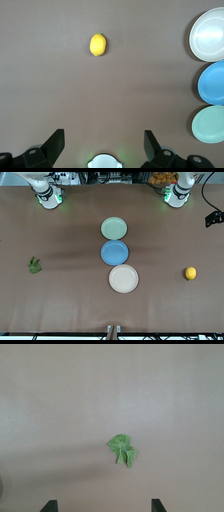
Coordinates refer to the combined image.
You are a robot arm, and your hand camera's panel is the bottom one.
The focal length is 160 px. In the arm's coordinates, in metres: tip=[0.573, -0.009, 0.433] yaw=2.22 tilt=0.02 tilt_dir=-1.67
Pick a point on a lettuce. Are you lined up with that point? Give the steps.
Lettuce: at (122, 450)
Spot straight below the gripper: (113, 447)
Error right in the image ≈ 0.033 m
Error up in the image ≈ -0.010 m
Image right, in the arm's axes = (cos(yaw), sin(yaw)) = (cos(2.22), sin(2.22)) = (-0.605, 0.797)
Image up, in the arm's axes = (-sin(yaw), cos(yaw)) = (-0.797, -0.605)
Move = error right × image right + error up × image up = 0.033 × (-0.605, 0.797) + (-0.010) × (-0.797, -0.605) = (-0.012, 0.032) m
Goal = tip + move = (0.573, -0.009) + (-0.012, 0.032) = (0.561, 0.023) m
Length of the move = √((-0.012)² + 0.032²) = 0.034 m
Lined up (within 0.02 m)? 0.034 ≥ 0.02, so no
